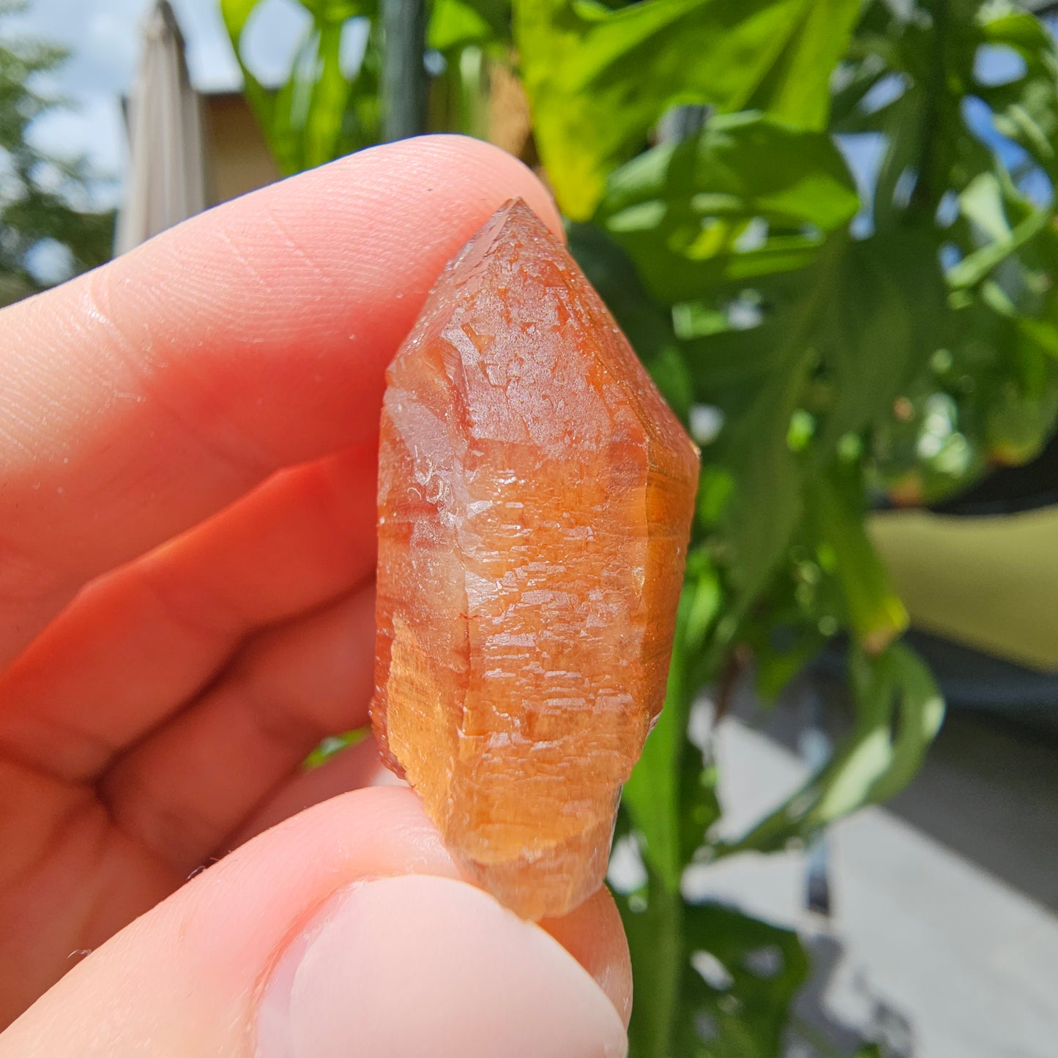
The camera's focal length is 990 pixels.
Point (x=324, y=852) is at a depth of 6 cm.
The distance separating point (x=518, y=601) and point (x=324, y=852) is roughly 2 cm.
The estimated distance from point (x=166, y=367) to the orange quartz crystal at pixel (x=525, y=566) is 3 cm.
